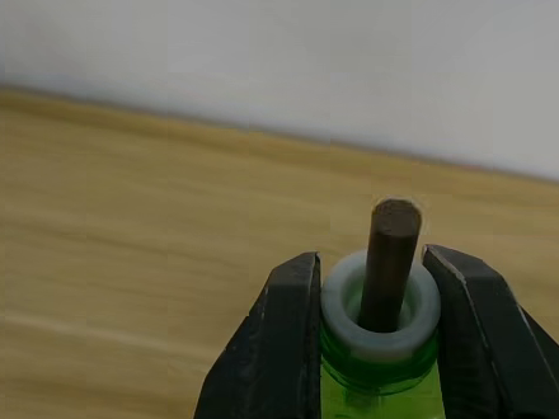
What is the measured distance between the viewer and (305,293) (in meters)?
0.078

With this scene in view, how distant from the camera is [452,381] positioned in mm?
76

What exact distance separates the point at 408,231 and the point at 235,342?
0.030 metres

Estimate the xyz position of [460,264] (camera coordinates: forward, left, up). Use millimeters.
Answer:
(82, -31, -10)

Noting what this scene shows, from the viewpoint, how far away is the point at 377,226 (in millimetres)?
74

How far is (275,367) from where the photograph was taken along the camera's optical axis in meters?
0.065

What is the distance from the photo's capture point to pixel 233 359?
7.0 centimetres

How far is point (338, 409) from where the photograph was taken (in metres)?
0.091

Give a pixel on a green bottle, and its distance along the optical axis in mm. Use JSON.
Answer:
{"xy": [380, 417], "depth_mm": 92}

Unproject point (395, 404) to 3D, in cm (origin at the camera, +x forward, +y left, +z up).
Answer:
(9.0, -2.2, -3.6)

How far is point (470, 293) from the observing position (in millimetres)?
74

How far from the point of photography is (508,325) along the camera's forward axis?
2.64 inches
